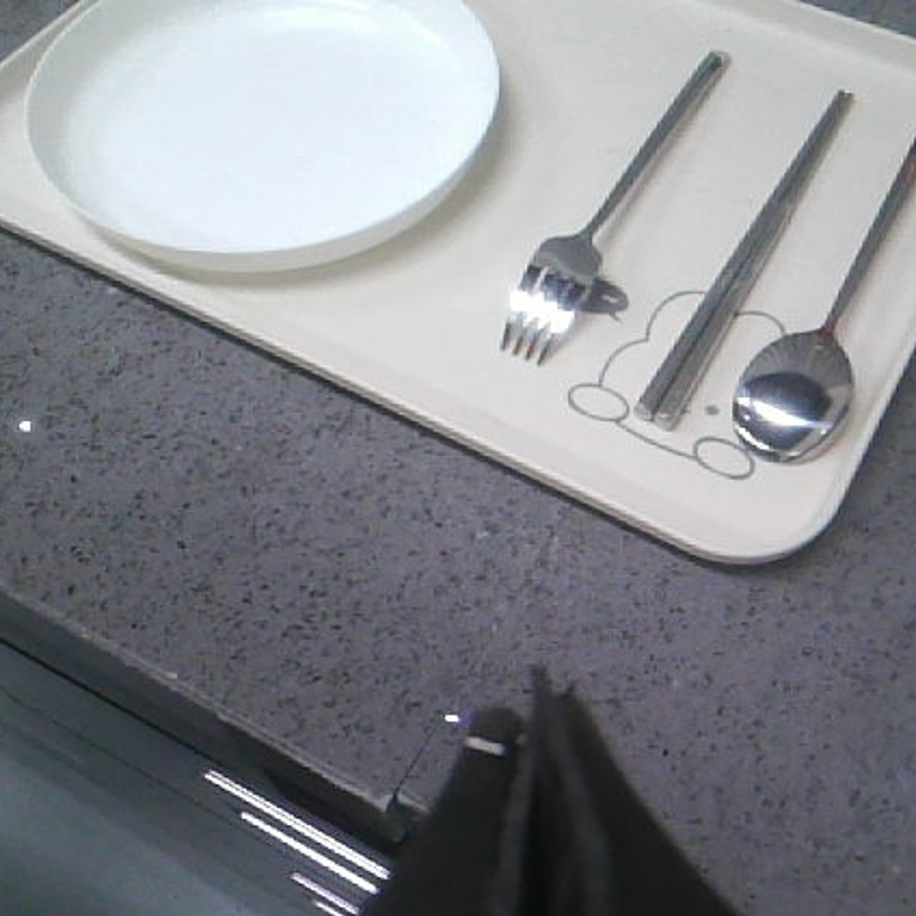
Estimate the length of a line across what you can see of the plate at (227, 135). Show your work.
True size ≈ 17.7 cm
Opposite edges: (29, 136), (485, 136)
Size in the image = 485 - 29 = 456 px
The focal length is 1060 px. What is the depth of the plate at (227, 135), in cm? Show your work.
Depth = focal length * true size / size in the image = 1060 * 17.7 / 456 = 41.1 cm
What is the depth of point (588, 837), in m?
0.085
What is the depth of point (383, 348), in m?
0.378
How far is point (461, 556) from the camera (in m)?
0.335
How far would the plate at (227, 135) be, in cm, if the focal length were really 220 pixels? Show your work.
Depth = focal length * true size / size in the image = 220 * 17.7 / 456 = 8.5 cm
